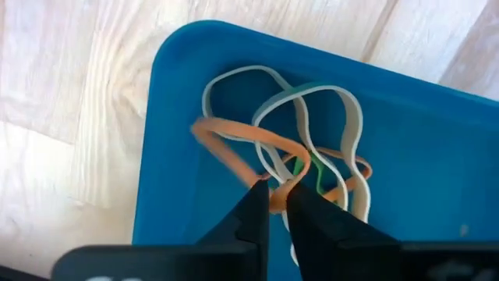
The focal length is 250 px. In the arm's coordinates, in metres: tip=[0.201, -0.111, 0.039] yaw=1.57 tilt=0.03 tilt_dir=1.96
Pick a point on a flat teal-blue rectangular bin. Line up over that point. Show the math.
Flat teal-blue rectangular bin: at (437, 148)
Going straight down, the gripper lands at: (268, 159)
Error right in the picture ≈ 0.104 m
Error up in the picture ≈ -0.001 m
Picture right, in the arm's axes = (cos(yaw), sin(yaw)) = (cos(1.57), sin(1.57)) = (0.001, 1.000)
Picture up, in the arm's axes = (-sin(yaw), cos(yaw)) = (-1.000, 0.001)
Move = error right * picture right + error up * picture up = 0.104 * (0.001, 1.000) + (-0.001) * (-1.000, 0.001) = (0.001, 0.104) m
New position = tip + move = (0.201, -0.111) + (0.001, 0.104) = (0.202, -0.007) m
Distance to move = sqrt(0.001^2 + 0.104^2) = 0.104 m
Lined up to begin with (within 0.02 m)? 0.104 >= 0.02, so no
